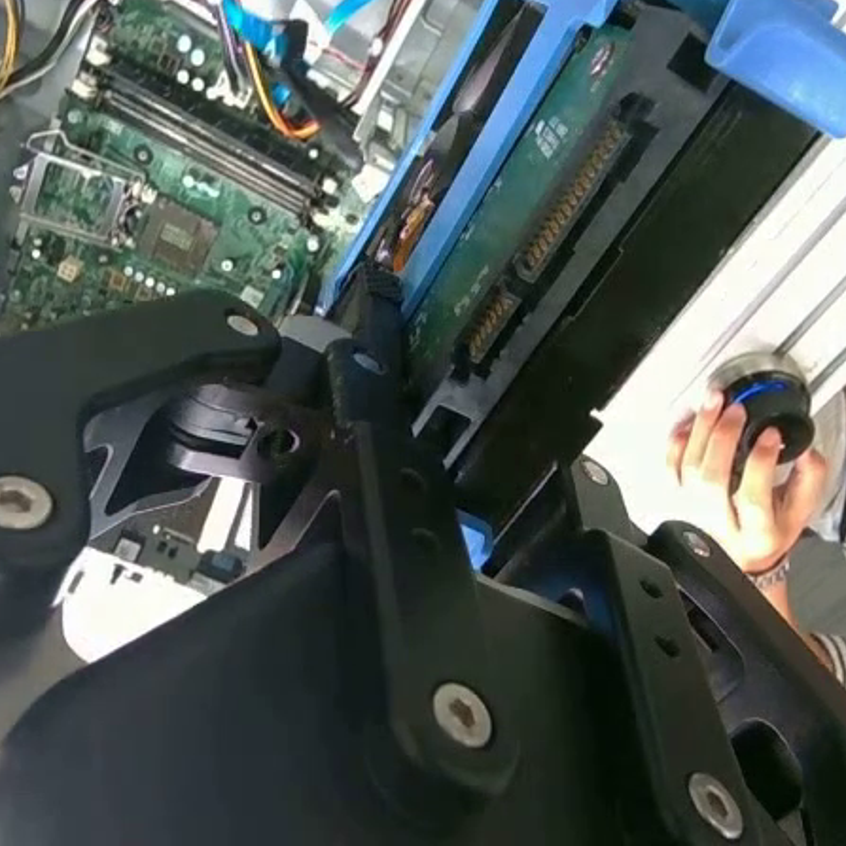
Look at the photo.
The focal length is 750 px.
Input: In the horizontal range covered by the blue bracket seen at column 775, row 40 and the small square chip seen at column 176, row 235, is the small square chip seen at column 176, row 235 at the left or right end?
Output: Left
Input: Would a coin placed midway between the small square chip seen at column 176, row 235 and the blue bracket seen at column 775, row 40 be on the left of the blue bracket seen at column 775, row 40 in the photo?
Output: Yes
Input: Starting at the camera, which would the arm touch after the longer straight move, the small square chip seen at column 176, row 235 or the blue bracket seen at column 775, row 40?
Output: The small square chip
